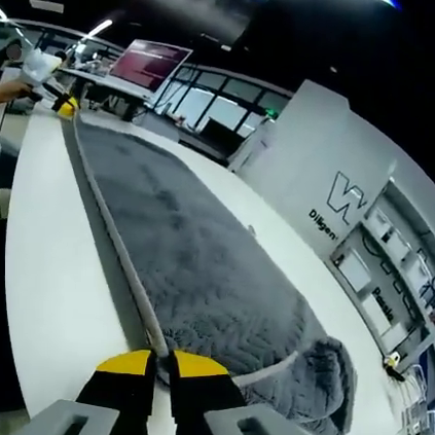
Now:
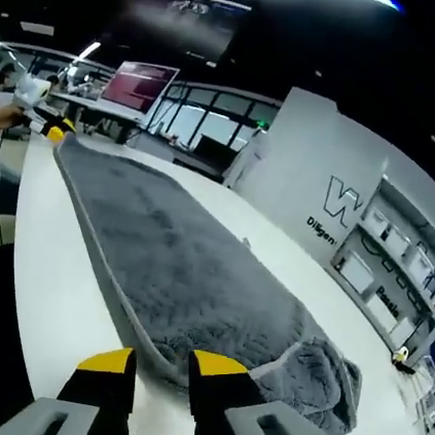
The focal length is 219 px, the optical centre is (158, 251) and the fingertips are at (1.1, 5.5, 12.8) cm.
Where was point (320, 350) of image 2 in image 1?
[333, 353]
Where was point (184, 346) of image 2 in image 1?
[189, 340]
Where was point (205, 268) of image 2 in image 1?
[211, 255]
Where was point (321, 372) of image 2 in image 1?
[328, 379]
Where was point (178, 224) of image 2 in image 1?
[184, 206]
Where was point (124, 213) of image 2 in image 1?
[130, 192]
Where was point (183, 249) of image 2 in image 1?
[190, 232]
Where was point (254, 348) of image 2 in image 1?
[257, 343]
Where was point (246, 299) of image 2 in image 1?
[251, 291]
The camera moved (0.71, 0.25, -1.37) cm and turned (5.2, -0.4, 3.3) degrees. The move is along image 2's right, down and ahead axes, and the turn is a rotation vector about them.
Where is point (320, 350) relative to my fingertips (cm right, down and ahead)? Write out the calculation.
In image 1: (333, 353)
Lens distortion: too large to triangulate
Estimated depth ≈ 15.7 cm
Right of the camera ≈ 16.3 cm
Down from the camera ≈ 9.9 cm
From the fingertips = (right, down, depth) − fingertips = (16.3, 9.9, 15.7) − (1.1, 5.5, 12.8) = (15.2, 4.4, 2.9) cm
Would the fingertips close on that exact spot? no
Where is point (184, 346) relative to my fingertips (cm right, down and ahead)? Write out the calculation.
In image 1: (189, 340)
Lens distortion: too large to triangulate
Estimated depth ≈ 14.9 cm
Right of the camera ≈ 1.9 cm
Down from the camera ≈ 6.9 cm
From the fingertips = (right, down, depth) − fingertips = (1.9, 6.9, 14.9) − (1.1, 5.5, 12.8) = (0.8, 1.4, 2.1) cm
Would the fingertips close on that exact spot? no
